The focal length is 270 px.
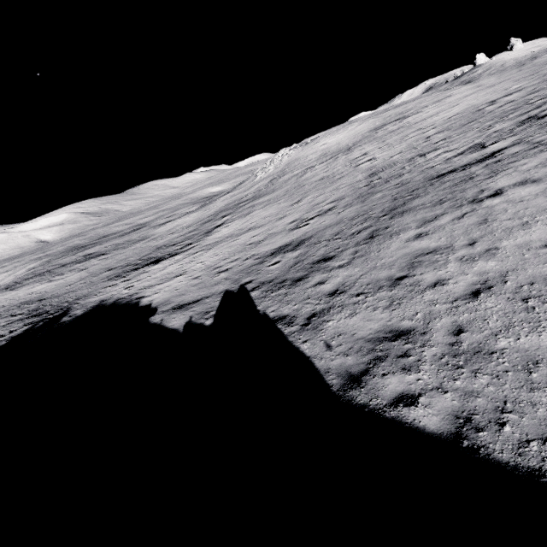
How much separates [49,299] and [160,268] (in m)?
12.3

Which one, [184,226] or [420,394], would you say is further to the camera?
[184,226]

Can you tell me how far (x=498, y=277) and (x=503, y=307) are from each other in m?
1.24

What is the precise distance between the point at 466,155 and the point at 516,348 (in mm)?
14237

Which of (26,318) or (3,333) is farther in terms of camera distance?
(26,318)

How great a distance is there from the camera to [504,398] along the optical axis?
4848mm

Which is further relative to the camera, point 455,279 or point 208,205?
point 208,205

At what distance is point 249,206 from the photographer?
30703 mm

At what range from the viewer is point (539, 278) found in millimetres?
6777

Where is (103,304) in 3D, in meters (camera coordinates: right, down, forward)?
(-11.73, 2.16, 18.91)

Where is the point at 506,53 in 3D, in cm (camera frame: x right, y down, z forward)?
(5445, -5145, 6394)

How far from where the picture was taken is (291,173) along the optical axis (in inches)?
1405

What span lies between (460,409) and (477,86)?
147 feet

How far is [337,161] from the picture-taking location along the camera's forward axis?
97.8 ft

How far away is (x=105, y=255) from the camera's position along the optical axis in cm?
3947

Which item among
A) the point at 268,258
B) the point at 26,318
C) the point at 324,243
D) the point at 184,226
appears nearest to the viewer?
the point at 324,243

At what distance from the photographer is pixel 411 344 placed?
21.9 ft

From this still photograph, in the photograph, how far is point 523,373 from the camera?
512cm

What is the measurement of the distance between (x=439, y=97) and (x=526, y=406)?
46.4m

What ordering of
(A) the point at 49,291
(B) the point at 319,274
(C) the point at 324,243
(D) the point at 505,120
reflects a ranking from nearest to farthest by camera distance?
(B) the point at 319,274
(C) the point at 324,243
(D) the point at 505,120
(A) the point at 49,291

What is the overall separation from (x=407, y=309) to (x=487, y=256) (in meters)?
3.09

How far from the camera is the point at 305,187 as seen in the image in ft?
86.1

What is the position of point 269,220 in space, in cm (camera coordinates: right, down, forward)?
(-31, -427, 2220)
